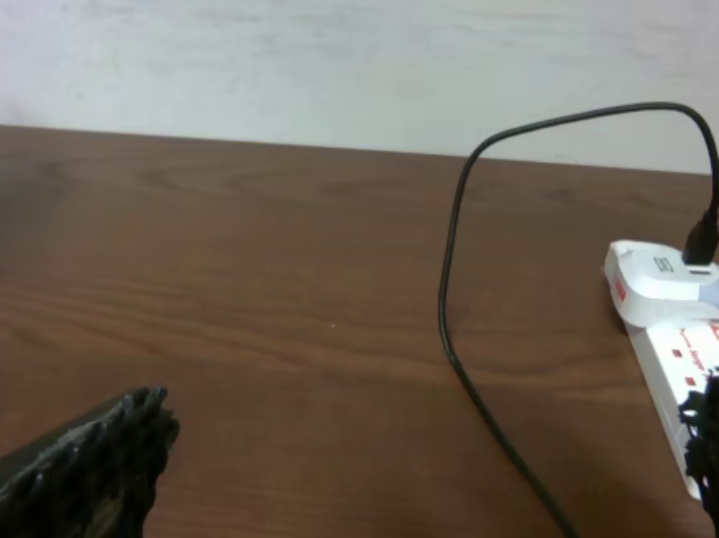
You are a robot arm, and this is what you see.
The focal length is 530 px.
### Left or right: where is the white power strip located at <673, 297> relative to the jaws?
right

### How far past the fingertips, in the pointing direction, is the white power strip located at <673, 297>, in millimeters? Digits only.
206

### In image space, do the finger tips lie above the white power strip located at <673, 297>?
no

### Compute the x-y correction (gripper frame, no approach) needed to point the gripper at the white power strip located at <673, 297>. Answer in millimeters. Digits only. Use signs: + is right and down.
152, 93

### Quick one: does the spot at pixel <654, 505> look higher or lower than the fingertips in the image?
lower

